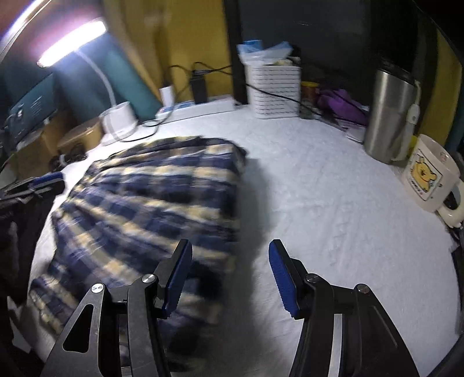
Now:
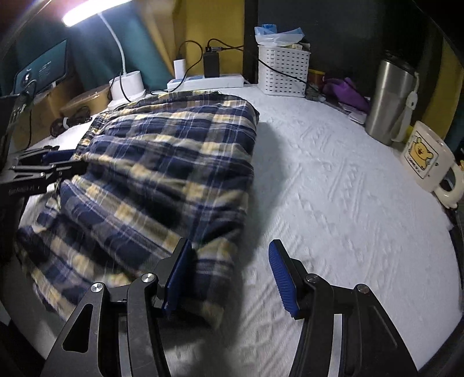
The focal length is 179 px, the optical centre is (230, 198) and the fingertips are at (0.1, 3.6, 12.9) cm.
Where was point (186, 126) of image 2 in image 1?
[169, 183]
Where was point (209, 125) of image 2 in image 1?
[191, 183]
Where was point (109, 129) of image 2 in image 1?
[100, 183]
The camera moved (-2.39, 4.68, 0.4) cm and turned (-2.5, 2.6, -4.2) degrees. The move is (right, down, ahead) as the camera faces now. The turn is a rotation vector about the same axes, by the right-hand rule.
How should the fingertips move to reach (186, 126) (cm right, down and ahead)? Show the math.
Same point in image 1: (169, 183)
Lens distortion: too large to triangulate
Estimated depth ≈ 16.3 cm
Right of the camera ≈ -4.4 cm
Down from the camera ≈ -7.1 cm
Offset = (right, down, depth) - fingertips = (-4.4, -7.1, 16.3) - (0.1, 3.6, 12.9) = (-4.5, -10.7, 3.4) cm
Between the fingers? no
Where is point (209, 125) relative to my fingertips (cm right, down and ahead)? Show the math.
Same point in image 1: (191, 183)
Lens distortion: too large to triangulate
Estimated depth ≈ 16.4 cm
Right of the camera ≈ -2.1 cm
Down from the camera ≈ -7.2 cm
Offset = (right, down, depth) - fingertips = (-2.1, -7.2, 16.4) - (0.1, 3.6, 12.9) = (-2.2, -10.8, 3.5) cm
Between the fingers? no
